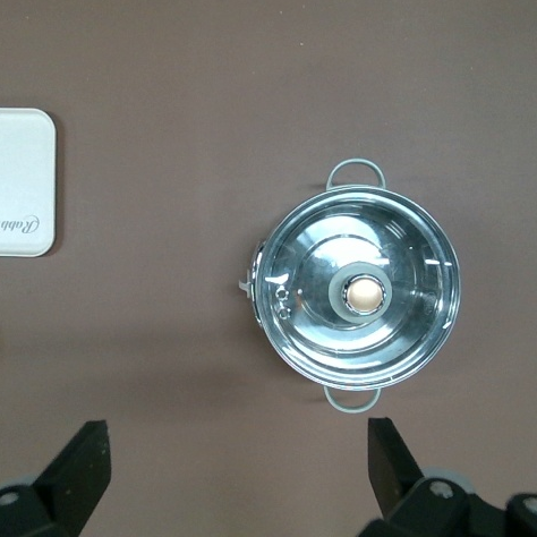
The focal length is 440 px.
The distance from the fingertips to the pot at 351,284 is 12.7 inches.
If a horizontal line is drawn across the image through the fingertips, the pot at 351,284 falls above it.
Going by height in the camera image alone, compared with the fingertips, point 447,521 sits lower.
